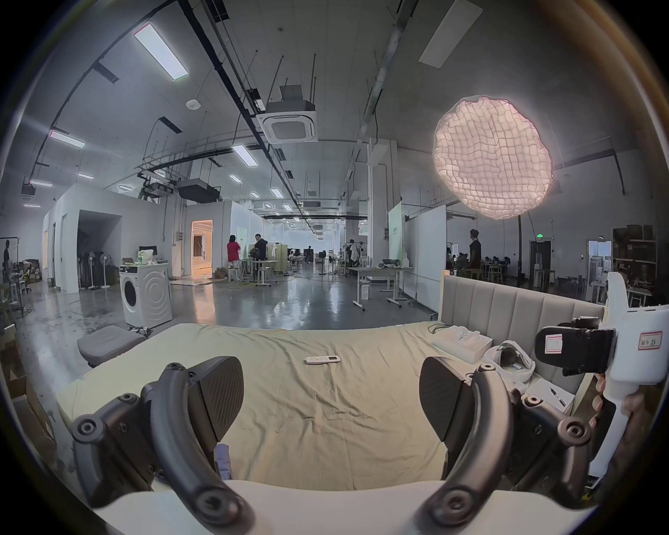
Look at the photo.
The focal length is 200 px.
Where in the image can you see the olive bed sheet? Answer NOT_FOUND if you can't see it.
(325, 416)

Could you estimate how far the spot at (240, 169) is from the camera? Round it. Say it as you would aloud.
Six hundred fifty-eight centimetres

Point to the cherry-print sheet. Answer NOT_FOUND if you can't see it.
NOT_FOUND

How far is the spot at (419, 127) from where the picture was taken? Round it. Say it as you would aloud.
Four hundred eighty-four centimetres

